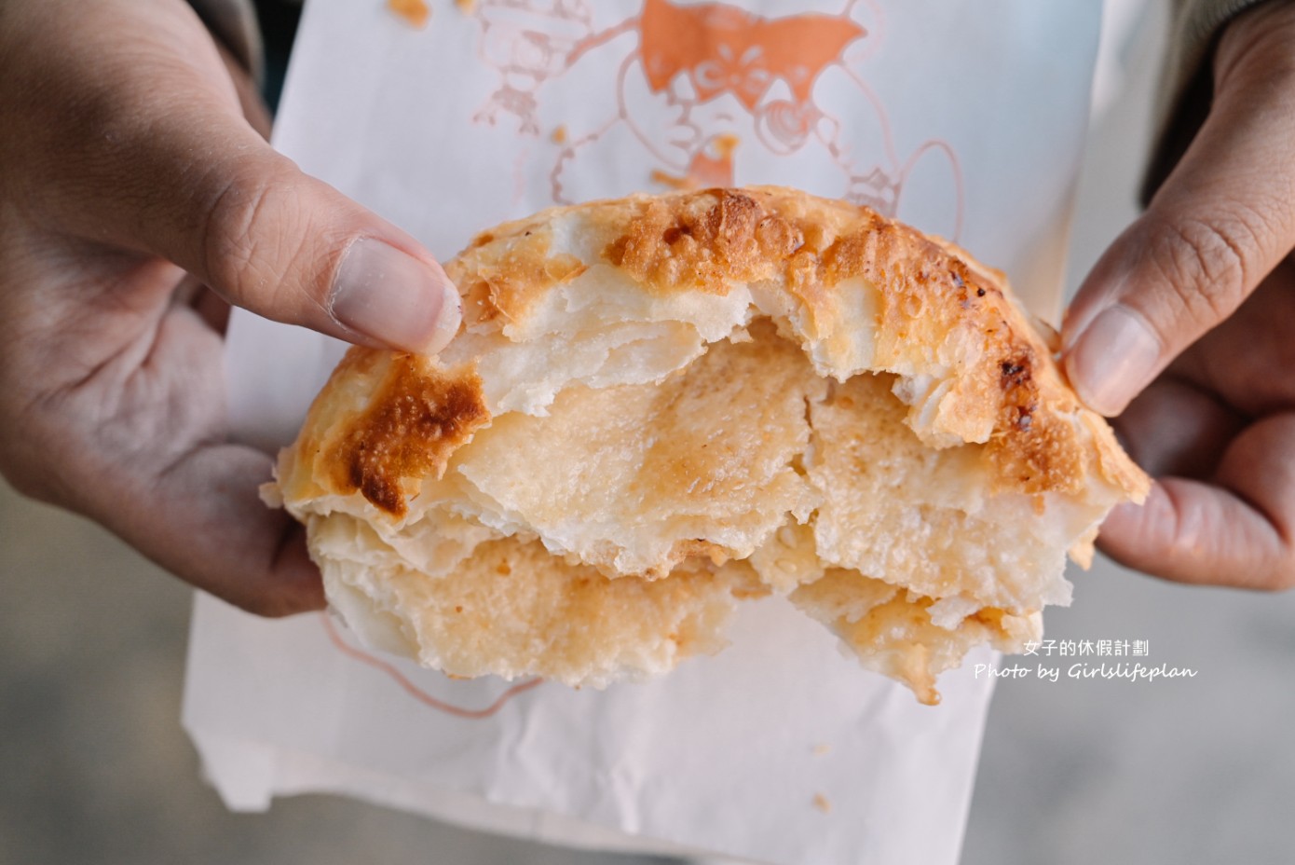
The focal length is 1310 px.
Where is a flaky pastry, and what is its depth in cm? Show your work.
Location: (703, 446)
Opposite edges: (282, 473), (1105, 428)
Size in the image = sqrt((1105 - 282)^2 + (473 - 428)^2) = 824 px
True size ≈ 11.0 cm
Distance from the camera = focal length * true size / size in the image = 1310 * 11.0 / 824 = 17.5 cm
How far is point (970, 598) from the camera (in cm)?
17.9
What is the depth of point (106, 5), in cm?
20.3
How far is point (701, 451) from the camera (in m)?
0.176
